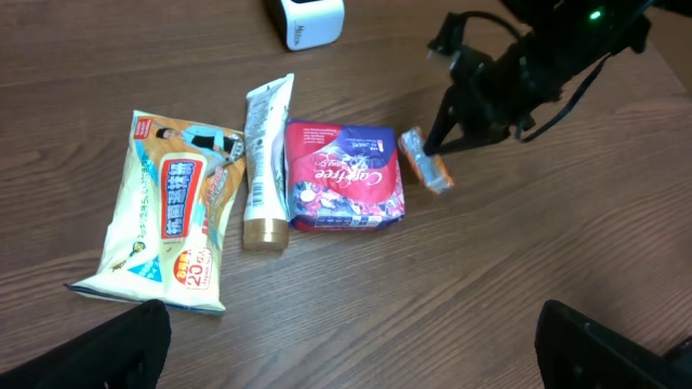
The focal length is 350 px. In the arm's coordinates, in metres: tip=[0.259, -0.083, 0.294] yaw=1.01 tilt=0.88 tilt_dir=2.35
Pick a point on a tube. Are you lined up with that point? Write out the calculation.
Tube: at (265, 226)
Spot straight below the gripper: (267, 334)
Gap right in the picture ≈ -0.014 m
Gap up in the picture ≈ 0.102 m
Picture right, in the arm's axes = (cos(yaw), sin(yaw)) = (cos(1.01), sin(1.01)) = (0.532, 0.847)
Picture up, in the arm's axes = (-sin(yaw), cos(yaw)) = (-0.847, 0.532)
Move = gap right × picture right + gap up × picture up = -0.014 × (0.532, 0.847) + 0.102 × (-0.847, 0.532) = (-0.094, 0.042) m
New position = tip + move = (0.259, -0.083) + (-0.094, 0.042) = (0.165, -0.041) m
Distance to move = √((-0.094)² + 0.042²) = 0.103 m
Lined up (within 0.02 m)? 0.103 ≥ 0.02, so no
